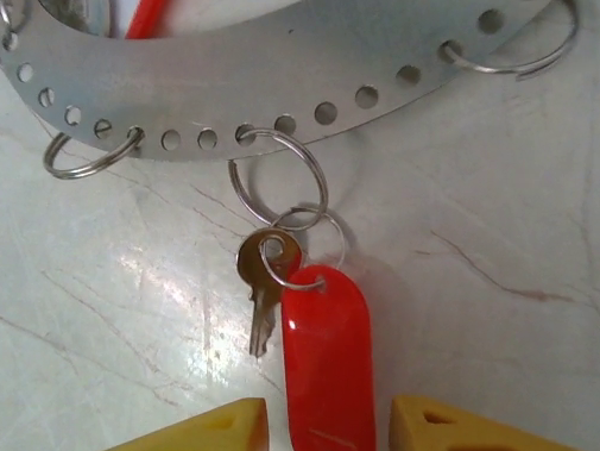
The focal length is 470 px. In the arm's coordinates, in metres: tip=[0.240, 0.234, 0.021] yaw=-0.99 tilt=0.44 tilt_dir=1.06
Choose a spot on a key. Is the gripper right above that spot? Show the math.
Key: pixel (263, 271)
Spot straight below the gripper: (330, 415)
Gap right in the picture ≈ -0.015 m
Gap up in the picture ≈ 0.029 m
Picture right, in the arm's axes = (cos(yaw), sin(yaw)) = (cos(-0.99), sin(-0.99)) = (0.549, -0.836)
Picture up, in the arm's axes = (-sin(yaw), cos(yaw)) = (0.836, 0.549)
Move = gap right · picture right + gap up · picture up = -0.015 · (0.549, -0.836) + 0.029 · (0.836, 0.549) = (0.016, 0.028) m
New position = tip + move = (0.240, 0.234) + (0.016, 0.028) = (0.256, 0.262) m
Distance to move = √(0.016² + 0.028²) = 0.032 m
Lined up (within 0.02 m)? 0.032 ≥ 0.02, so no
